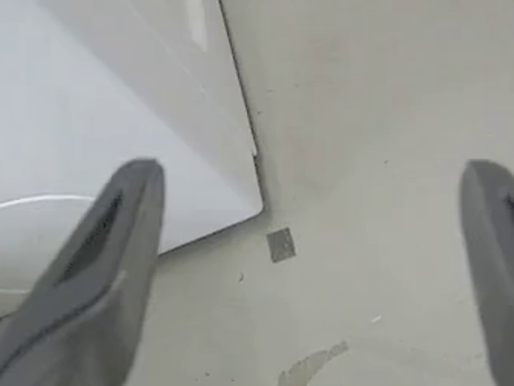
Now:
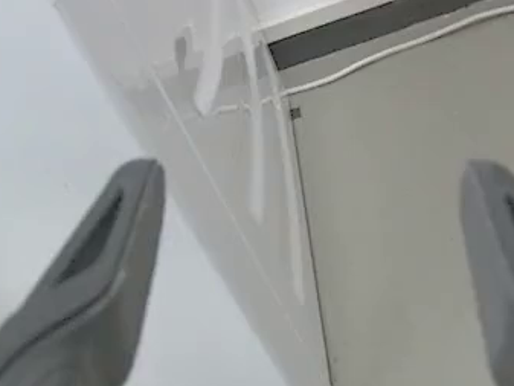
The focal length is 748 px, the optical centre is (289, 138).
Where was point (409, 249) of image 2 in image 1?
out of view
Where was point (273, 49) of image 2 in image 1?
out of view
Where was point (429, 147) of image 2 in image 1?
out of view
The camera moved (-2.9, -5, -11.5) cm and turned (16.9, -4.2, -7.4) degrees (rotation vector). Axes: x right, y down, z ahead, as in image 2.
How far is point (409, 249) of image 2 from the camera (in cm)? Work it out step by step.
Same point in image 1: out of view, so can't triangulate
Estimated depth ≈ 69.9 cm
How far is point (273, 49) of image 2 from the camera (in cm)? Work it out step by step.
Same point in image 1: out of view, so can't triangulate
Estimated depth ≈ 96.1 cm
